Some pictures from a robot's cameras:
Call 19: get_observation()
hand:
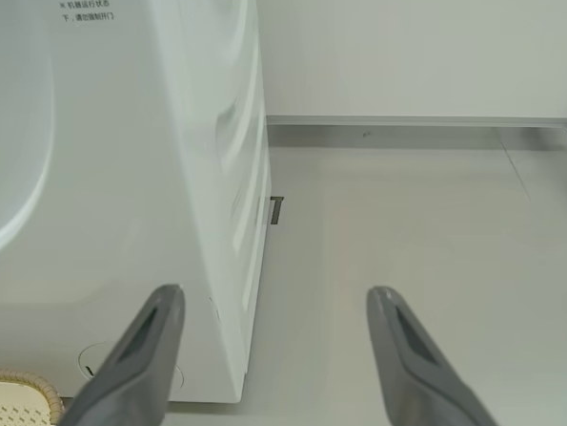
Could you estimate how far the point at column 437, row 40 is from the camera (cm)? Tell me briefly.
Its depth is about 81 cm.
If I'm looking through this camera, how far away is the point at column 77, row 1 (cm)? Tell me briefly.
Depth: 24 cm.
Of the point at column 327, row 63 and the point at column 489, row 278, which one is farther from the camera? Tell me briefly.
The point at column 327, row 63, I'd say.
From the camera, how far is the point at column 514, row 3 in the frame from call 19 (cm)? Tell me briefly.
The point at column 514, row 3 in the frame from call 19 sits about 77 cm away.
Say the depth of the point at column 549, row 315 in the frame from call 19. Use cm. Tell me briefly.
The point at column 549, row 315 in the frame from call 19 sits about 61 cm away.
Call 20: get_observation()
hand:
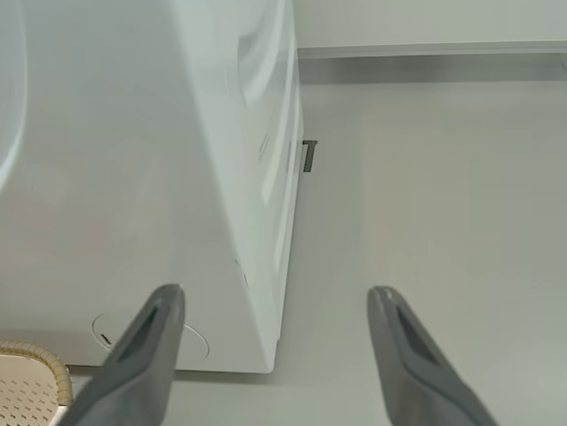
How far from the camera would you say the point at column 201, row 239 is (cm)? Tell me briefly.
Its depth is about 31 cm.
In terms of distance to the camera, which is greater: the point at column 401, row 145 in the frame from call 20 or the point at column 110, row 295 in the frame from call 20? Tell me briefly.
The point at column 401, row 145 in the frame from call 20 is farther.
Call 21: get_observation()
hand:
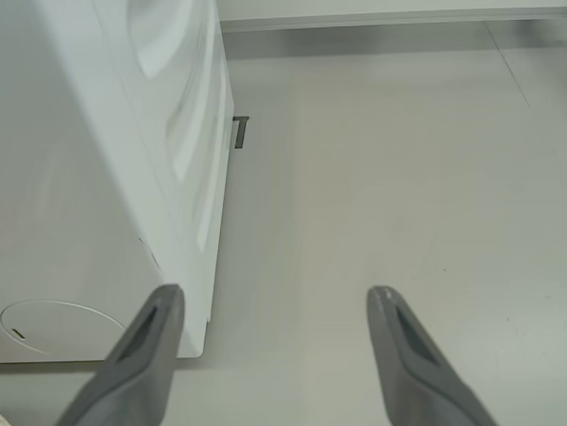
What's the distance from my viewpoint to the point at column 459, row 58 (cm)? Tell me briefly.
About 83 cm.
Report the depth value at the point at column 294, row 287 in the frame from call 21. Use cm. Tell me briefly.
About 51 cm.
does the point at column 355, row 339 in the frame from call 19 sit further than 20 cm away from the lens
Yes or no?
yes
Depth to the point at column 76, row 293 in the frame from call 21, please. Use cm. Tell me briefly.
Around 34 cm.
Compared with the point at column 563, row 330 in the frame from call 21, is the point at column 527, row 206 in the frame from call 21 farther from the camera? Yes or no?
yes
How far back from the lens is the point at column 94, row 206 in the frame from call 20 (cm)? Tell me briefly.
Close to 29 cm.
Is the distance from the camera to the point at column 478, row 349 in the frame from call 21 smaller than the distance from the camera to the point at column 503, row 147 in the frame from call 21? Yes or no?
yes
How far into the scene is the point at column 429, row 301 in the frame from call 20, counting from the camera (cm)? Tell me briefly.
Depth: 52 cm.
